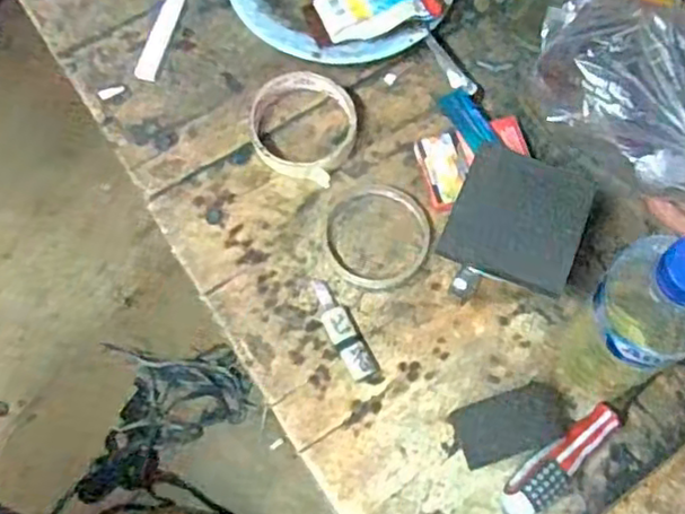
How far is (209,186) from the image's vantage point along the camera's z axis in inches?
23.91

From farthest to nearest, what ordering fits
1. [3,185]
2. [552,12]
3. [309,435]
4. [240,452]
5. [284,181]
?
[3,185] → [240,452] → [284,181] → [309,435] → [552,12]

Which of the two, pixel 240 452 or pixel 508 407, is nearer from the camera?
pixel 508 407

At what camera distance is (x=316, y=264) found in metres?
0.581

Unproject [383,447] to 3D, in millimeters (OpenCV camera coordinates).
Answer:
(32, 136, 535)

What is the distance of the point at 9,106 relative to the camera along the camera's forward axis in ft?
5.413

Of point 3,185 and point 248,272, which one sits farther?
point 3,185

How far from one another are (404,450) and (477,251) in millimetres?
154

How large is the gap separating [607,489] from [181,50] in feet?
1.611

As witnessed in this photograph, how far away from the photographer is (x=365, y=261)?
58.1cm

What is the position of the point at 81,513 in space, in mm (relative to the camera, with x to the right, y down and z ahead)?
(-428, 432, 1363)

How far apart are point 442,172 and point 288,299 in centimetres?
15.6

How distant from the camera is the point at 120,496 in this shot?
4.483 feet

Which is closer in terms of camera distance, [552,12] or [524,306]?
[552,12]

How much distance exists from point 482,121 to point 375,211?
11.6cm

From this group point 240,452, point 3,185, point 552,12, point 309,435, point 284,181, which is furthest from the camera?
point 3,185

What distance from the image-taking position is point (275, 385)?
555 millimetres

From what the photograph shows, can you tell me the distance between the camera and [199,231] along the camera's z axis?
59.3 cm

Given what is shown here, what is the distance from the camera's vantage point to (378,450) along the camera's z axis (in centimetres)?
53.4

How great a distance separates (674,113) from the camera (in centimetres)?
43.0

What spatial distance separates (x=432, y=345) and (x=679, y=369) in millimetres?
188

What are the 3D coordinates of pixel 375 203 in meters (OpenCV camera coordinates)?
(0.028, -0.043, 0.593)

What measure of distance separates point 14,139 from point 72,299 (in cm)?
37.8
